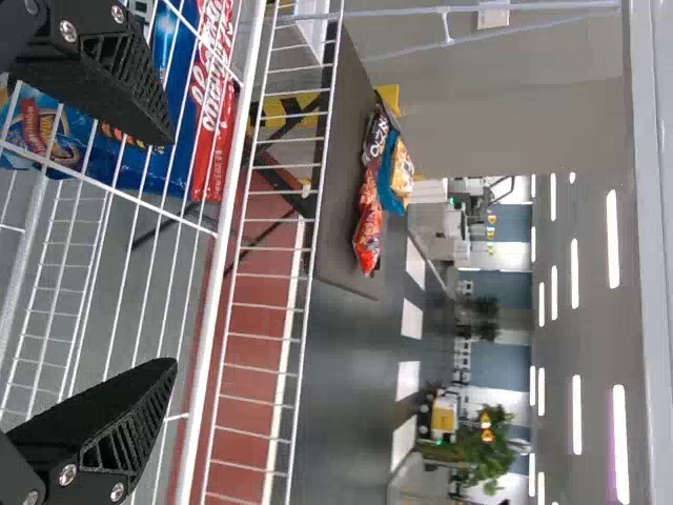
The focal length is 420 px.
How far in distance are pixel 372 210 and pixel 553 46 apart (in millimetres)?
904

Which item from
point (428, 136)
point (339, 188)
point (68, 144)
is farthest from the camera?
point (428, 136)

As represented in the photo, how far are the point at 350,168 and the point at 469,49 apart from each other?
29.92 inches

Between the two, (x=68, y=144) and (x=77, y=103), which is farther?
(x=68, y=144)

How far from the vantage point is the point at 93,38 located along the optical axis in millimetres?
109

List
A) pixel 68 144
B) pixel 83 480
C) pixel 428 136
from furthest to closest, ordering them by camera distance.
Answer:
pixel 428 136 → pixel 68 144 → pixel 83 480

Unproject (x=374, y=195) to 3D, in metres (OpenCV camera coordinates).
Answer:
(0.114, -0.186, 1.408)

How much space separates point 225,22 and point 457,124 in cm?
153.4

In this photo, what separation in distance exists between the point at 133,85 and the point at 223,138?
30.1 centimetres

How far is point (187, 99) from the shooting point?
381mm

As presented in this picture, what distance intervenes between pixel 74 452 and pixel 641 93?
386 millimetres

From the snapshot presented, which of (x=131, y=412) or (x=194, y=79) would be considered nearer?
(x=131, y=412)

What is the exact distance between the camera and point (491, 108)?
1.649m

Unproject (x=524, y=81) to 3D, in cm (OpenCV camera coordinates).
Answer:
(67.5, -62.3, 151.7)

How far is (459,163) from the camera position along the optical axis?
2111 millimetres

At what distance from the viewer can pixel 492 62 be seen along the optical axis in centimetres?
156.2

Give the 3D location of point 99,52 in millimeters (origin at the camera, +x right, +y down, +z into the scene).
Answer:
(-65, -54, 111)

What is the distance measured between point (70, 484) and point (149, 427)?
3.9 cm

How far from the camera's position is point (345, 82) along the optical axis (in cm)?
126.9

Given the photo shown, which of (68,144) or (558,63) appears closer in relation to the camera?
(68,144)

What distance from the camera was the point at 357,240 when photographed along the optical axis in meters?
1.299

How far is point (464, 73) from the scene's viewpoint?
1.609 m

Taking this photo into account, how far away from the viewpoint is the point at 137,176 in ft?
1.215
